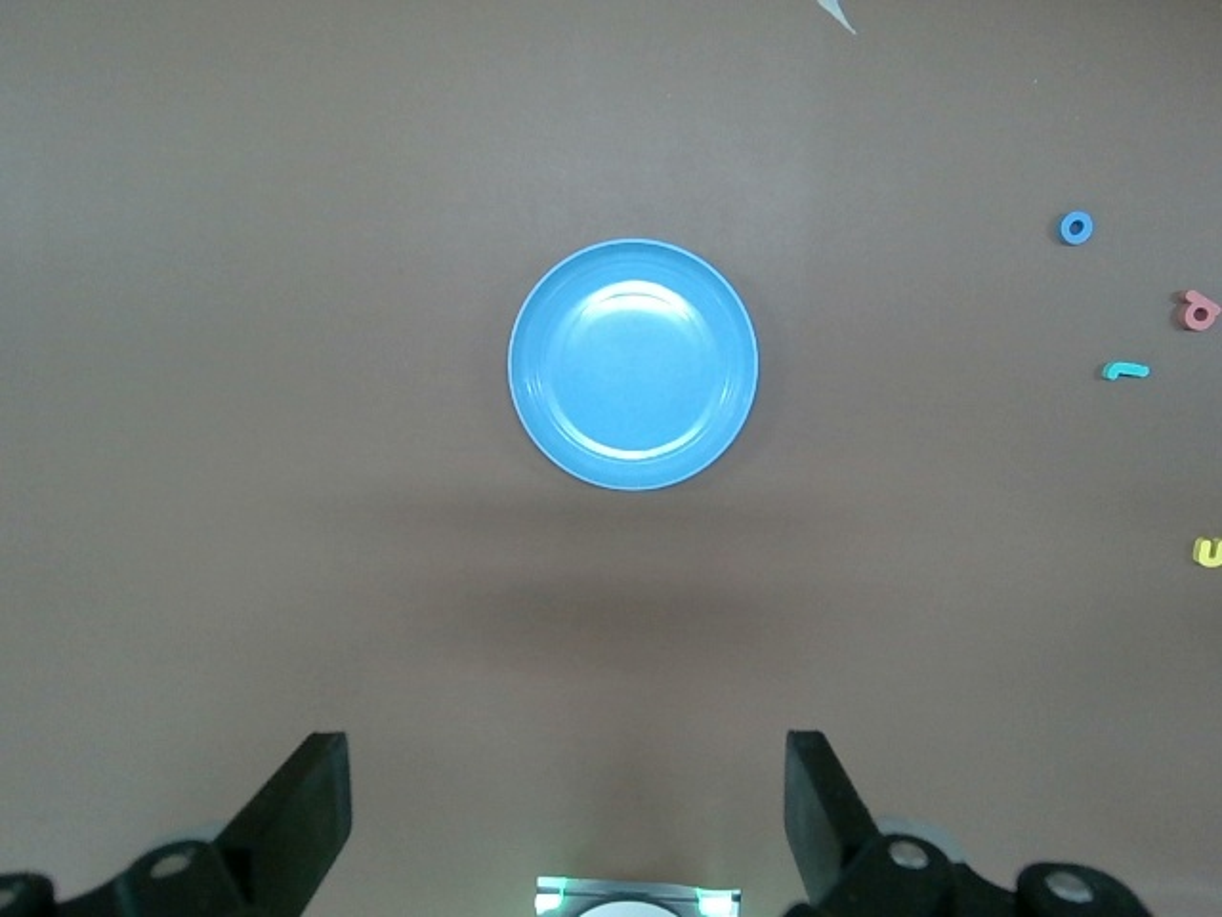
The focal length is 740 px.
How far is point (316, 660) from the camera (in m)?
0.66
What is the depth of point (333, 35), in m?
0.56
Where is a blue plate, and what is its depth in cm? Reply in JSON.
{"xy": [634, 358], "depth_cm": 60.2}
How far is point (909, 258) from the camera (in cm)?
59.0
